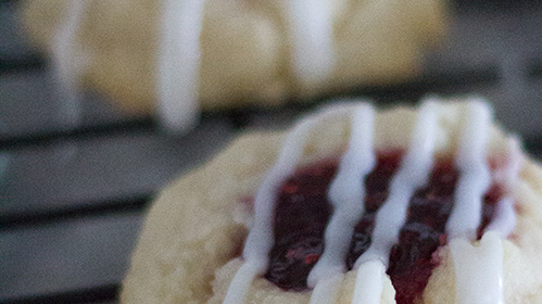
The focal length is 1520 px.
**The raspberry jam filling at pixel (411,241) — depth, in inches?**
6.3 inches

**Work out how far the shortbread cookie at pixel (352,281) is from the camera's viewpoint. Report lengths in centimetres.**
15.3 centimetres

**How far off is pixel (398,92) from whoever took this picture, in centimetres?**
20.6 centimetres

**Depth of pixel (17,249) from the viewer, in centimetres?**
21.5 centimetres

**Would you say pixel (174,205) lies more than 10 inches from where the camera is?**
No

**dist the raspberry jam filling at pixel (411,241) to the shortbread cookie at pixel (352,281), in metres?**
0.009 metres

